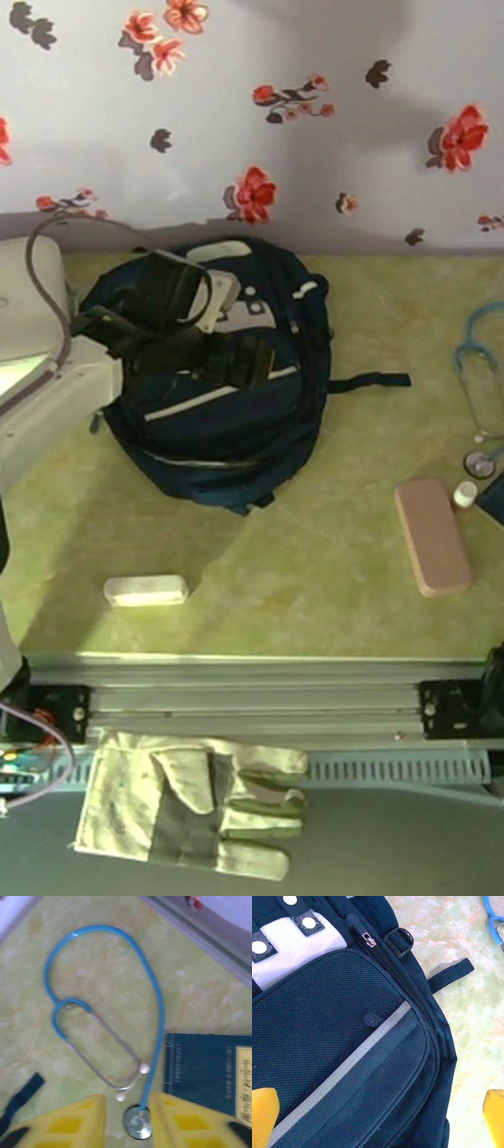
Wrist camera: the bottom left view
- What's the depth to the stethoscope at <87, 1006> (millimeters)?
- 326 mm
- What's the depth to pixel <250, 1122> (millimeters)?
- 229 mm
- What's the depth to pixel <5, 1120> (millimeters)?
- 335 mm
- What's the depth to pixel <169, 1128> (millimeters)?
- 61 mm
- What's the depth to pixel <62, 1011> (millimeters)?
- 341 mm
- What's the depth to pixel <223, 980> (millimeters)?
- 276 mm
